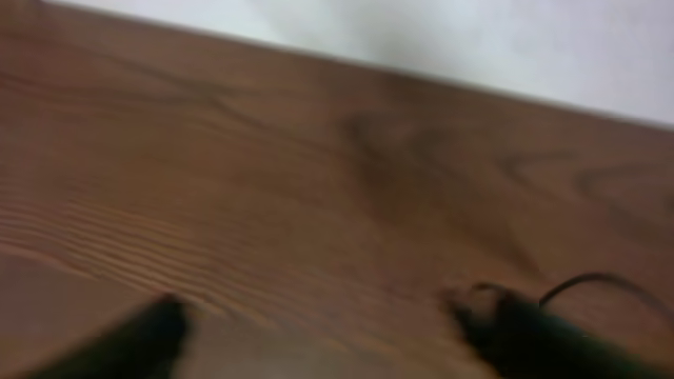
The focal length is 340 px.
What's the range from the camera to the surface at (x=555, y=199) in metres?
approximately 0.398 m
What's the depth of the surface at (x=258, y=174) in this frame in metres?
approximately 0.414 m
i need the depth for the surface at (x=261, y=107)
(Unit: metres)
approximately 0.445 m
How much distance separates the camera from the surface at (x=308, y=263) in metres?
approximately 0.379 m
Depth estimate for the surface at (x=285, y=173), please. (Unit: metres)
approximately 0.414 m
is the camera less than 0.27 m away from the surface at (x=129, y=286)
no
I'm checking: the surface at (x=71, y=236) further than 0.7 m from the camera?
no
